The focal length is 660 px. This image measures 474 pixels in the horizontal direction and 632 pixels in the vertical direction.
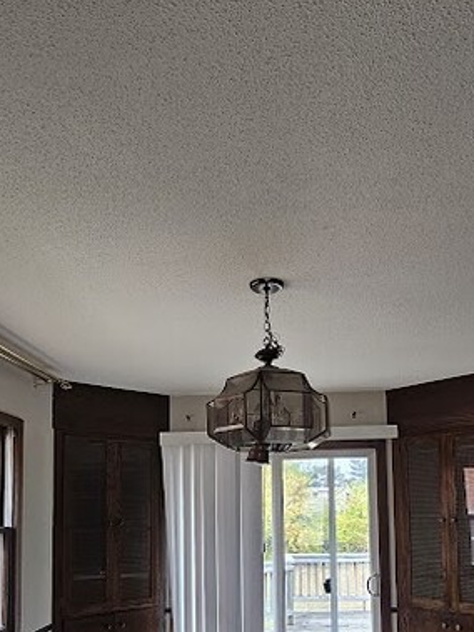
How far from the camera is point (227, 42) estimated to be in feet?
4.58

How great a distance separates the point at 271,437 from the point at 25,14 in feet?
4.74

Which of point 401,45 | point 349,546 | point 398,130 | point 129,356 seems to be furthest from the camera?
point 349,546

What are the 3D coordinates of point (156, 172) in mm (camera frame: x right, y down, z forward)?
(-208, -345, 1835)

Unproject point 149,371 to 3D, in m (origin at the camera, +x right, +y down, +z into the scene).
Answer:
(-0.54, 0.37, 4.11)

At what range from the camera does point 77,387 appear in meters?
4.39

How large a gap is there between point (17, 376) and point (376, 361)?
2.06 m

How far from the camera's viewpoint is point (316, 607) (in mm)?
4431

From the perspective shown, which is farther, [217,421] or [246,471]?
[246,471]

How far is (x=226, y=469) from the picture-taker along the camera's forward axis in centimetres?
459

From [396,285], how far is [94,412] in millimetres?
2488

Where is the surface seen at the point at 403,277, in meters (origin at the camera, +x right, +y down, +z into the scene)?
(0.63, -0.12, 2.58)

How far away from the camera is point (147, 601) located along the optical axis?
429 centimetres

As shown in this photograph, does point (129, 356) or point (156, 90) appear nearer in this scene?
point (156, 90)

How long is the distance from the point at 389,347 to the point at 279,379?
4.78ft

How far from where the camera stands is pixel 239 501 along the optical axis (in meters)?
4.52

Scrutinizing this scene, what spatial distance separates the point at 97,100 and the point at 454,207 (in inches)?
41.8

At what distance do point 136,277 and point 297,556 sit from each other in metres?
2.85

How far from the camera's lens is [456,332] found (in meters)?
3.33

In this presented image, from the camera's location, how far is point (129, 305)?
9.43ft

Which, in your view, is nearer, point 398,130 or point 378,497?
point 398,130

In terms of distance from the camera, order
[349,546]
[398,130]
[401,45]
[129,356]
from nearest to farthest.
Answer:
1. [401,45]
2. [398,130]
3. [129,356]
4. [349,546]

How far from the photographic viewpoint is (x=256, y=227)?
2146mm
